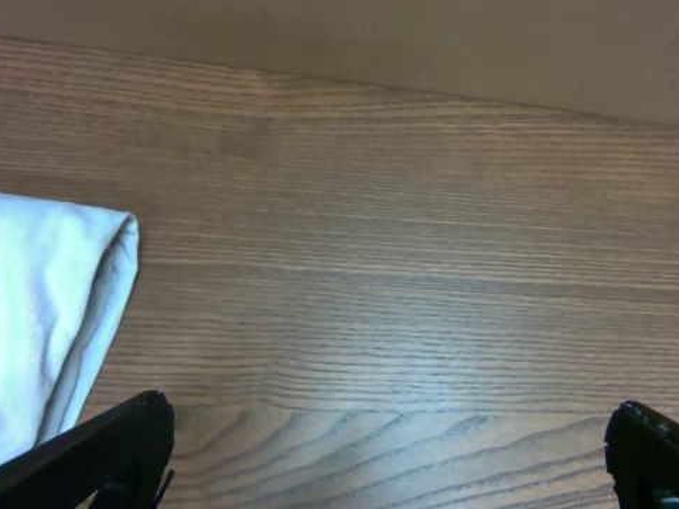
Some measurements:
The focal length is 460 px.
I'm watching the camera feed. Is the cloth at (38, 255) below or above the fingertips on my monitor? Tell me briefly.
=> In the photo, the cloth at (38, 255) is above the fingertips.
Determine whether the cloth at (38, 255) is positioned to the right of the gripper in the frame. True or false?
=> false
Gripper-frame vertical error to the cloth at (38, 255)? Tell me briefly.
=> It's 29 millimetres down.
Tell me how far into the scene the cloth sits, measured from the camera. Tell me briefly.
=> That's 232 millimetres.
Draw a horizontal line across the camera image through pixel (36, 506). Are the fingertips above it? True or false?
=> True.
